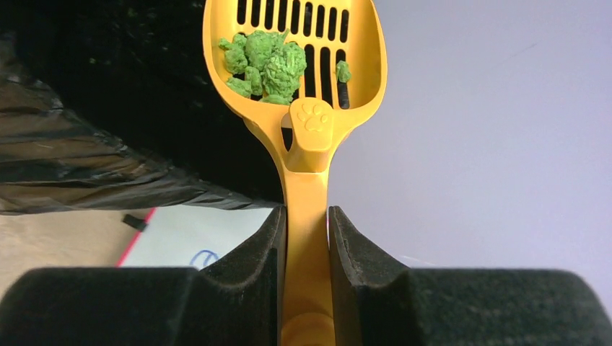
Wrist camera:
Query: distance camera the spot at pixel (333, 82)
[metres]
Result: ~0.193 m.
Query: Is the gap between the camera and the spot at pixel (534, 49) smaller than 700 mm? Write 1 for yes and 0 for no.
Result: 1
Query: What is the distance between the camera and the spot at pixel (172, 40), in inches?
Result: ~14.1 in.
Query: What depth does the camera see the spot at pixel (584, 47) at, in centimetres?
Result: ~28.3 cm.
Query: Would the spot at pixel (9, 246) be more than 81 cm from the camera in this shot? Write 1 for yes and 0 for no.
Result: 0
